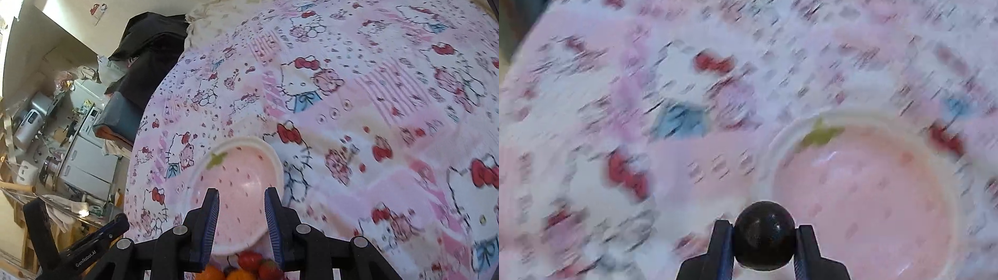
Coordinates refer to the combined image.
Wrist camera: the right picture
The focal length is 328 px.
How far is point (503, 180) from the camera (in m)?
0.220
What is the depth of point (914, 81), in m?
0.353
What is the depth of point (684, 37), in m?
0.359
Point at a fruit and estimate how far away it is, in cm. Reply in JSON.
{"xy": [764, 235], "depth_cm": 11.0}
